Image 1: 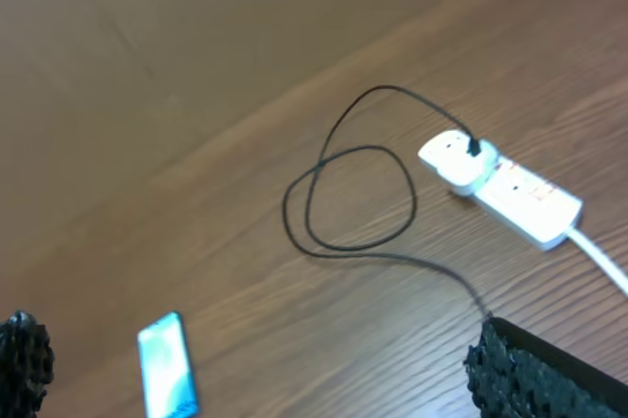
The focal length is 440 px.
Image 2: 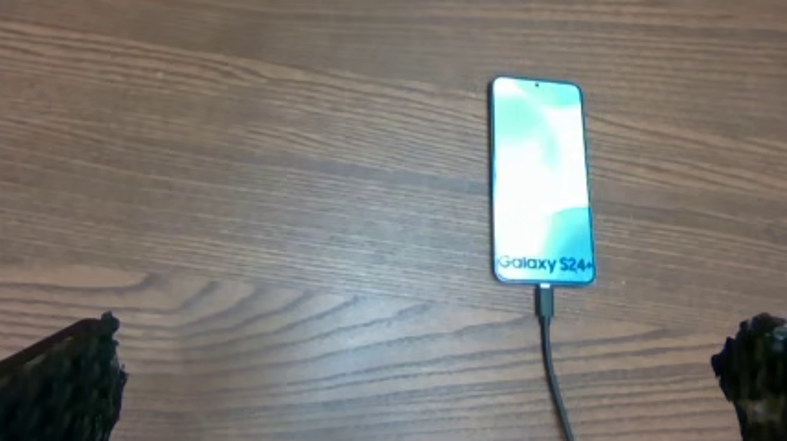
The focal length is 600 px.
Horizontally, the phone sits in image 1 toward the left.
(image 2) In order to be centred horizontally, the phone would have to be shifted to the left.
